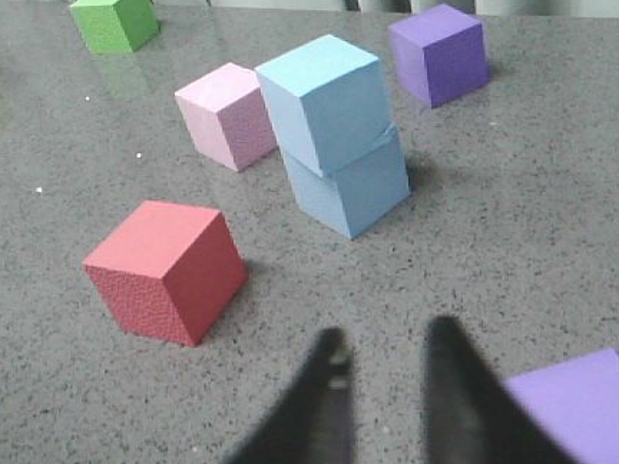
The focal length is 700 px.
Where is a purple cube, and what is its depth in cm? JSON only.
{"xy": [437, 45], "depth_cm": 58.0}
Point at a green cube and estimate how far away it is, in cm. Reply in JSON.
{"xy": [116, 20], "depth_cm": 79.7}
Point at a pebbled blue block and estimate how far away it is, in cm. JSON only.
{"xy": [351, 198], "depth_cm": 47.4}
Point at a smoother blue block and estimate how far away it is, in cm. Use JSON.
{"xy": [325, 99], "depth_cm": 42.8}
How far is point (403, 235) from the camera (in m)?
0.484
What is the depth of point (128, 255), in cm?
42.2
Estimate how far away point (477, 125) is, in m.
0.578
